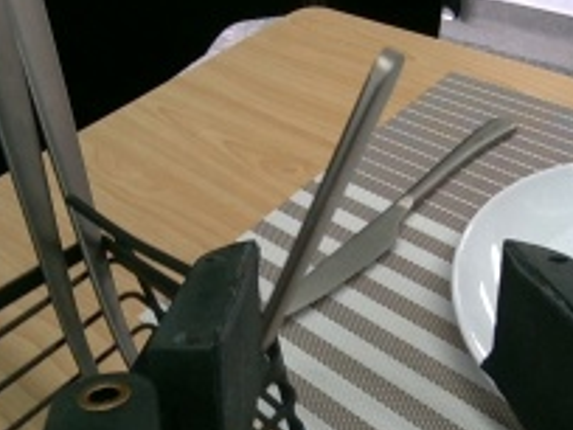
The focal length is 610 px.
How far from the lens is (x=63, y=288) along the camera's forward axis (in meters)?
0.179

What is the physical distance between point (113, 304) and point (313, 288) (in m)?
0.143

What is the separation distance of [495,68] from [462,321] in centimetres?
26.7

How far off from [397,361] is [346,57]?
0.994 feet

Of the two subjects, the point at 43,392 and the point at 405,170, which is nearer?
the point at 43,392

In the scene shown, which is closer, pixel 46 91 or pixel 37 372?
pixel 46 91

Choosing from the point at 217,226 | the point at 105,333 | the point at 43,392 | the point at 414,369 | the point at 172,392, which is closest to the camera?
the point at 172,392

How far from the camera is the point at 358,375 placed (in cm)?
27.7

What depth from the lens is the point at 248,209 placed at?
379 millimetres

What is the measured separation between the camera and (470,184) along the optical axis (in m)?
0.368

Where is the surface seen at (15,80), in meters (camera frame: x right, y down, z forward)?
(-0.070, -0.035, 0.167)

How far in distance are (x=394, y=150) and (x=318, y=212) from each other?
0.293 m

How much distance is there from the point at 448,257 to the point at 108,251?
19.8cm

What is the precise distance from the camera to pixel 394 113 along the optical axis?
436mm

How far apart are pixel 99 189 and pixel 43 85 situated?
9.69 inches

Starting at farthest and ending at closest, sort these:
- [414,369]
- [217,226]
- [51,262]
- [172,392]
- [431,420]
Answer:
[217,226]
[414,369]
[431,420]
[51,262]
[172,392]

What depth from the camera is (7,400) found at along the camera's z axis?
29.9 cm

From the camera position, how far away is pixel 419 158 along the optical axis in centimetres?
39.2

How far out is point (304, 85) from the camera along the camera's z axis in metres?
0.484

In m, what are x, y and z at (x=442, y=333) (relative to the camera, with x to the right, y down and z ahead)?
(0.076, 0.057, 0.288)

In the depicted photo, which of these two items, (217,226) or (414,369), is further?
(217,226)

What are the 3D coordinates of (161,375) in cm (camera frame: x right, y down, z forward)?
(-1.4, 1.9, 7.1)

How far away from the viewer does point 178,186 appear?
40.5 centimetres
